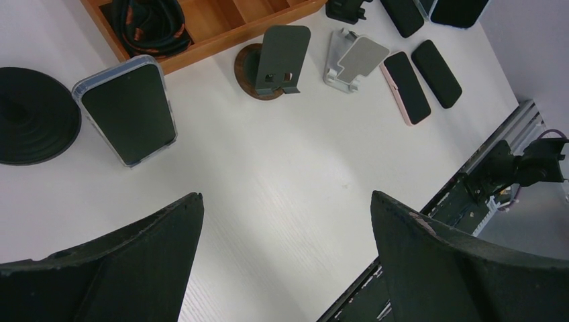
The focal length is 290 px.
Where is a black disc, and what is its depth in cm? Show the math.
Position in the image: (40, 113)
Endpoints: (40, 72), (40, 162)
Size in the image = 162 − 72 = 90 px
Real size ≈ 10.6 cm
Depth = focal length × real size ÷ size in the image = 290 × 10.6 ÷ 90 = 34.2 cm
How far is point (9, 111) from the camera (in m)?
0.316
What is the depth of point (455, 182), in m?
0.639
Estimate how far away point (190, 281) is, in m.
0.389
